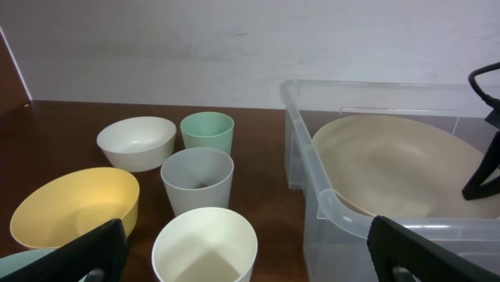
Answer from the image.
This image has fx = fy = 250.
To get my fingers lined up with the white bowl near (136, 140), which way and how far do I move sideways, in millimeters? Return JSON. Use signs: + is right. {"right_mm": -205}
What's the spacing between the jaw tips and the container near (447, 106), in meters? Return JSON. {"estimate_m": 0.434}
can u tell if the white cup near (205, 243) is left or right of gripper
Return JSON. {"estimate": "left"}
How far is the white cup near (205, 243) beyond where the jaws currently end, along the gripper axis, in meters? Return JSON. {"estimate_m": 0.096}
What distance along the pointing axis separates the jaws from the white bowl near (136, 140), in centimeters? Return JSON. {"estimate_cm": 33.5}
